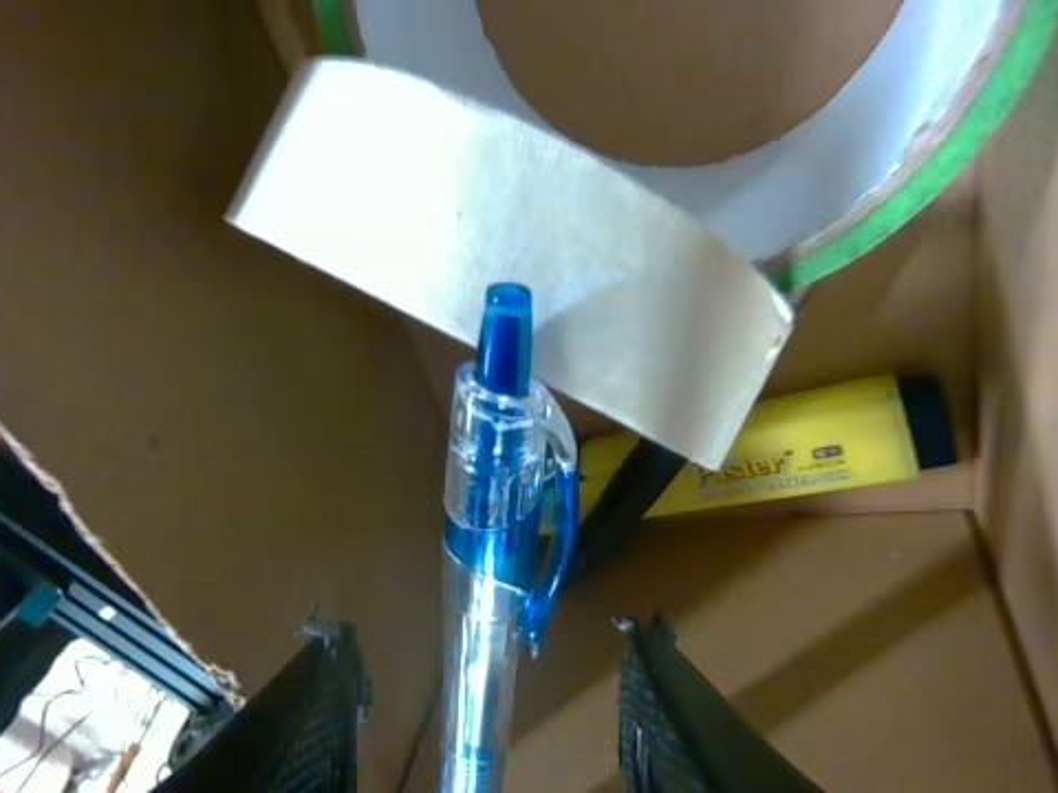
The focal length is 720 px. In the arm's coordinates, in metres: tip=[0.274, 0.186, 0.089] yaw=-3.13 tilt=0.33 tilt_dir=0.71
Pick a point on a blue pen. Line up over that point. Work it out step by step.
Blue pen: at (510, 470)
Going straight down, the gripper lands at: (496, 636)
Offset right in the image ~ 0.000 m
Offset up in the image ~ 0.024 m
Image right, in the arm's axes = (cos(yaw), sin(yaw)) = (cos(-3.13), sin(-3.13)) = (-1.000, -0.012)
Image up, in the arm's axes = (-sin(yaw), cos(yaw)) = (0.012, -1.000)
Move = offset right * image right + offset up * image up = 0.000 * (-1.000, -0.012) + 0.024 * (0.012, -1.000) = (0.000, -0.024) m
Target = tip + move = (0.274, 0.186) + (0.000, -0.024) = (0.274, 0.162) m
Distance to move = sqrt(0.000**2 + (-0.024)**2) = 0.024 m
Lined up before the move (within 0.02 m)? 0.024 >= 0.02, so no
